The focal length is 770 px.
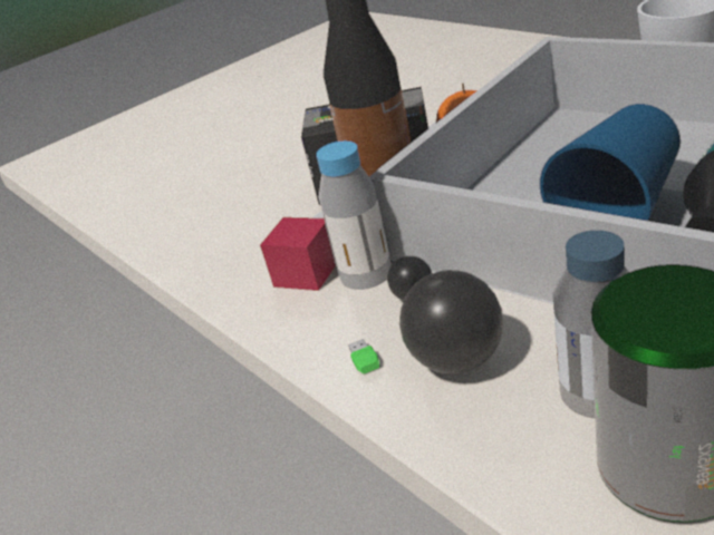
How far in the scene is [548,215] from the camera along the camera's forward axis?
1.638ft

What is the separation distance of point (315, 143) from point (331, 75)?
0.105m

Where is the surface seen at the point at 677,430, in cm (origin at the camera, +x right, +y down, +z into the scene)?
(14.3, 7.3, 34.1)

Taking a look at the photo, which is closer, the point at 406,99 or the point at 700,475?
the point at 700,475

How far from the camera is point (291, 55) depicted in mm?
1131

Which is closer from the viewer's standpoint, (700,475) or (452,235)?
(700,475)

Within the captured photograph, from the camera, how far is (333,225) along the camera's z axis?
573mm

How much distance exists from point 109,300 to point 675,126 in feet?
5.910

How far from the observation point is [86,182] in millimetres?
889

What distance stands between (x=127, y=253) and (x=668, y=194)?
483mm

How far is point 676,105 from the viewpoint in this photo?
0.711 m

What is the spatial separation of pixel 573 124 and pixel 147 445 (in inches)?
46.97

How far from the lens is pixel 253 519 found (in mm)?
1391

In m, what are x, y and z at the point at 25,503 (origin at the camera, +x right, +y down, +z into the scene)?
(-0.666, 0.473, 1.543)

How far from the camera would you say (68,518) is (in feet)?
4.871

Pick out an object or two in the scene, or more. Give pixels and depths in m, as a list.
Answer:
- ball (451, 321): 0.459 m
- bottle (353, 217): 0.564 m
- can (676, 389): 0.328 m

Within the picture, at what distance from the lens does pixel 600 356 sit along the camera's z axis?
1.156 feet
